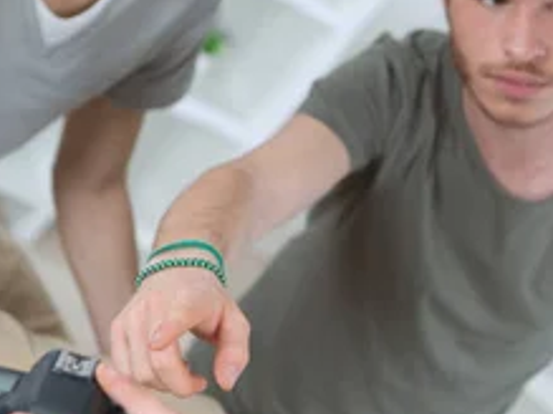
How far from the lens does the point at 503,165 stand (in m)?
1.61

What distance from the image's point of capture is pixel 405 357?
1.69 metres

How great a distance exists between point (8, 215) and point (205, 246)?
7.95 ft

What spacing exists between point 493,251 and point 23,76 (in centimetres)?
58

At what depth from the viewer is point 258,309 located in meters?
1.83

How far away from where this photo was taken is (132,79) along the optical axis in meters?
1.74

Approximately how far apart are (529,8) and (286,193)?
35 cm

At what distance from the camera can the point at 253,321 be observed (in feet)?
5.98

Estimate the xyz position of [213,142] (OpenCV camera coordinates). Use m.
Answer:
(-0.16, -0.17, 3.62)

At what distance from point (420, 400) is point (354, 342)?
4.3 inches

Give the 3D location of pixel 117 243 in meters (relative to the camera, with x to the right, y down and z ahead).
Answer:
(-0.21, 0.05, 1.88)

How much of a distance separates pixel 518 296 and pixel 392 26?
2.04 meters

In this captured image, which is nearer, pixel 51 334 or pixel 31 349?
pixel 31 349

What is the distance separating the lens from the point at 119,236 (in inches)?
73.8

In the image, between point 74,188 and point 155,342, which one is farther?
point 74,188

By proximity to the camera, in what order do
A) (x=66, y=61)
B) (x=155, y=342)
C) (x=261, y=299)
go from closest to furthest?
(x=155, y=342) → (x=66, y=61) → (x=261, y=299)

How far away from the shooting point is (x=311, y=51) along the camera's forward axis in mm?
3438

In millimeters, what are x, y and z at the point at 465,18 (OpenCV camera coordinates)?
(212, -211, 1540)

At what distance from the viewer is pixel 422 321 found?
1660mm

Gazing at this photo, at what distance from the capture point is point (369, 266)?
1.68m

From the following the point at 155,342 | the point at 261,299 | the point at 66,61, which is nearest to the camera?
the point at 155,342

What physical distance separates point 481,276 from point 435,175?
0.14m
